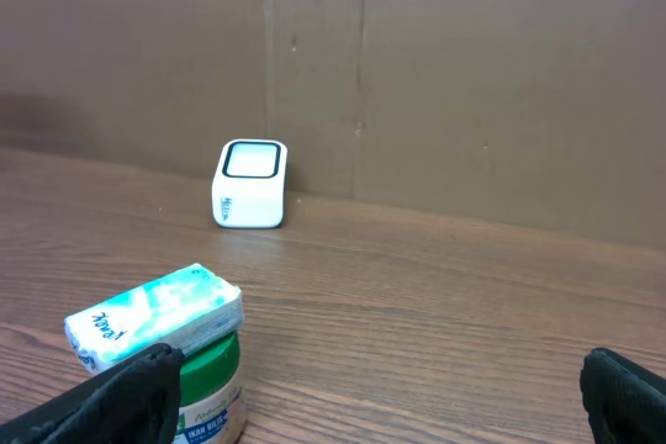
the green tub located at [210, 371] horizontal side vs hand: left
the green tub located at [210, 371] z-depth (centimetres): 22.2
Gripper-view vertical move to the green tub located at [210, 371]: down
